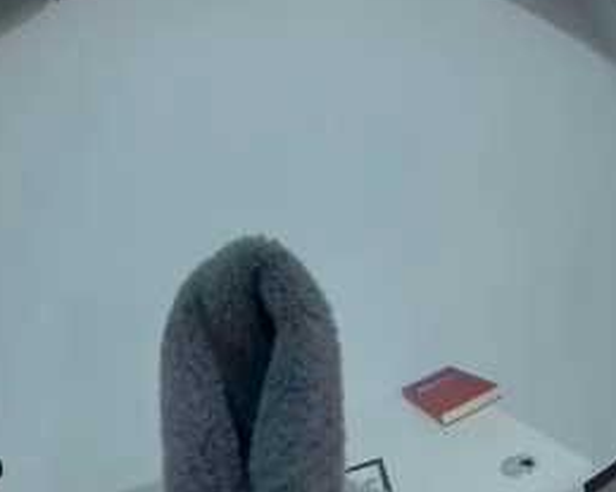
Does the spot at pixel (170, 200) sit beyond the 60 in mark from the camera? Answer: no
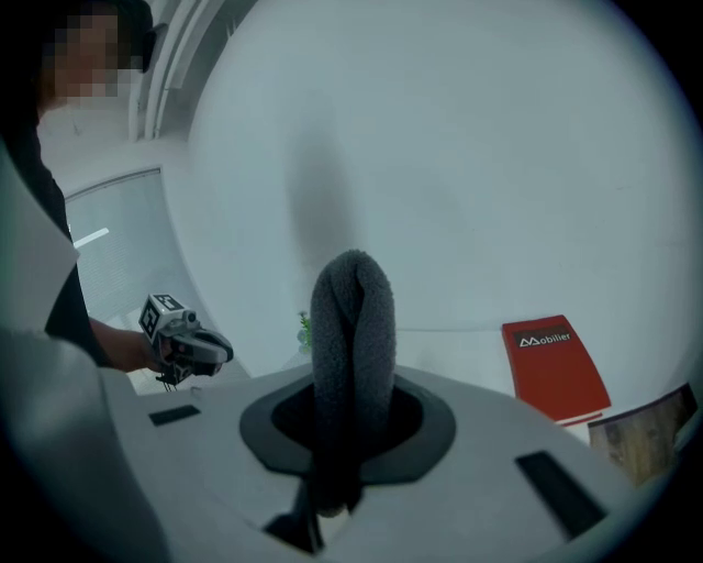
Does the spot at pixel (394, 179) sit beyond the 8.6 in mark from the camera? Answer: yes
